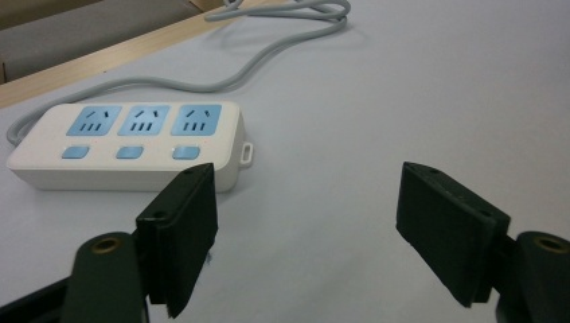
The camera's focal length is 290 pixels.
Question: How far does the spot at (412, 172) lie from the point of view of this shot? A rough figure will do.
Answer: 9 centimeters

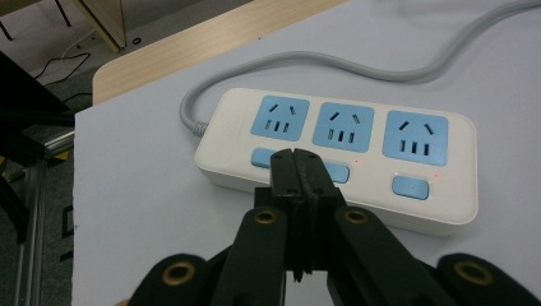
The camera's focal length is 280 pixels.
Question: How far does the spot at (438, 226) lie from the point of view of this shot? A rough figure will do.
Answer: 14 centimeters

